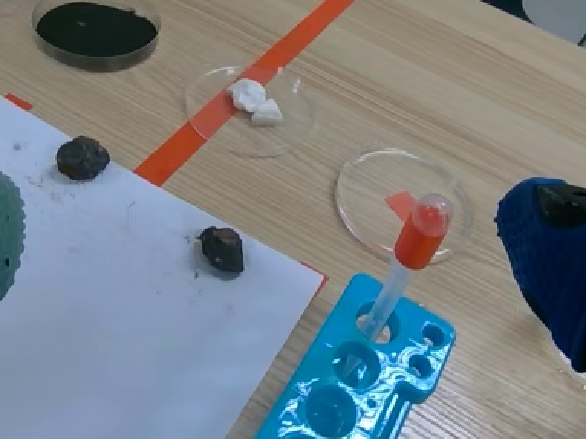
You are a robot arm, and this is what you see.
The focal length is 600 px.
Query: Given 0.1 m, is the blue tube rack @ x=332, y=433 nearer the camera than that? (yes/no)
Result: no
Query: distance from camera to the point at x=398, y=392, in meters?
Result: 0.241 m
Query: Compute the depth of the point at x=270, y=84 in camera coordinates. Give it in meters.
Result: 0.444 m
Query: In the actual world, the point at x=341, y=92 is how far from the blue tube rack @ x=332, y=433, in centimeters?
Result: 28.8 cm
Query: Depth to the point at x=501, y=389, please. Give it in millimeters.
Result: 326 mm
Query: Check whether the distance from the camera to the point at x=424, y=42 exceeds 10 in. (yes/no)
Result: yes
